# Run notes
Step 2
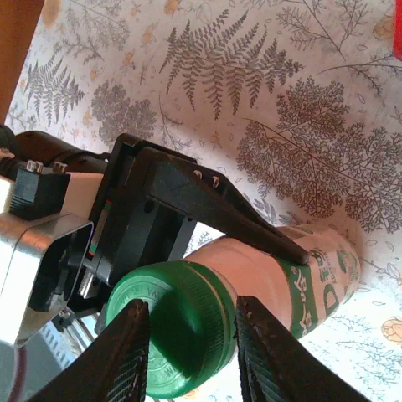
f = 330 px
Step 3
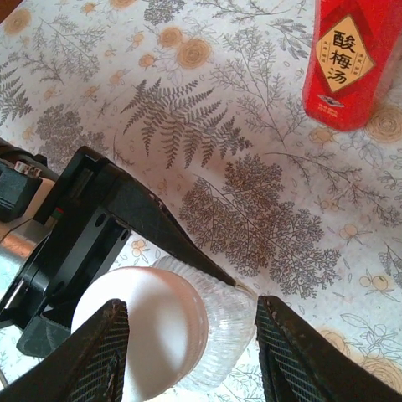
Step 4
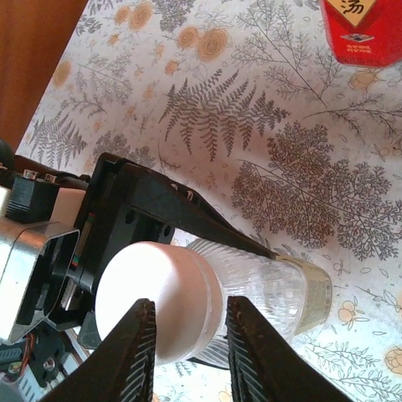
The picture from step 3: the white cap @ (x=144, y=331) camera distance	10 cm
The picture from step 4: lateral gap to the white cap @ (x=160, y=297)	1 cm left
